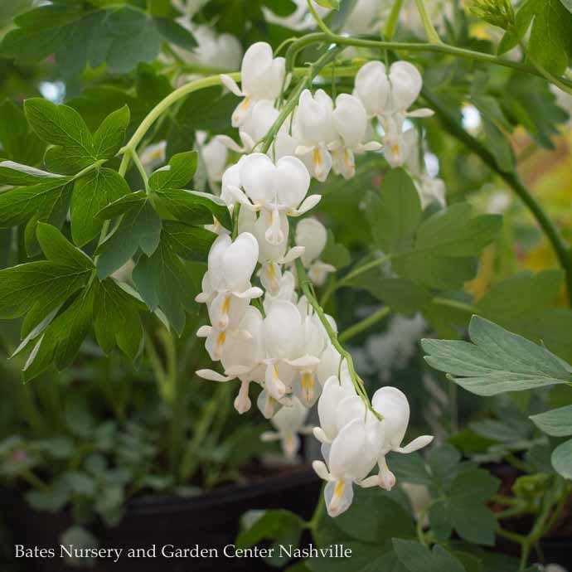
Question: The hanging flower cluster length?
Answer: It's about 0.149 m long.

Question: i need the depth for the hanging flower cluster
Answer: That's 0.373 m.

